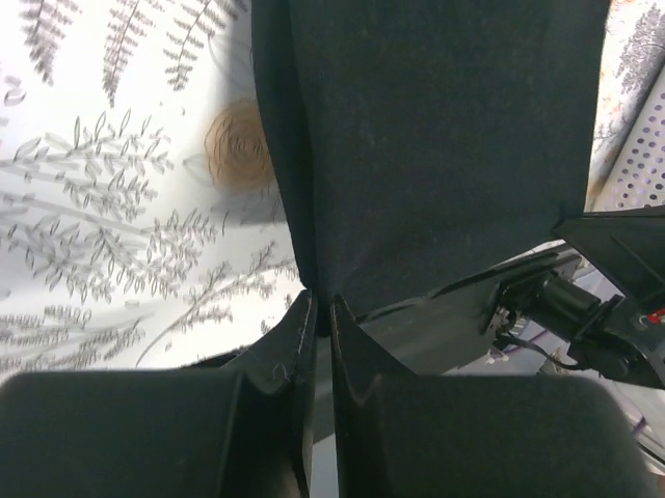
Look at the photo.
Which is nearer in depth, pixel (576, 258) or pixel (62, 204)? Pixel (62, 204).
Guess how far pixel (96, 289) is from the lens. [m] 0.162 m.
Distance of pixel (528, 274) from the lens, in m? 0.449 m.
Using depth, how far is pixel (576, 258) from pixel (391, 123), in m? 0.444 m.
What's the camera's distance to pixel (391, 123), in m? 0.188 m.
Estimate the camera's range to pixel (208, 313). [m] 0.203 m.
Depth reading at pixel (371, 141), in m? 0.184 m.
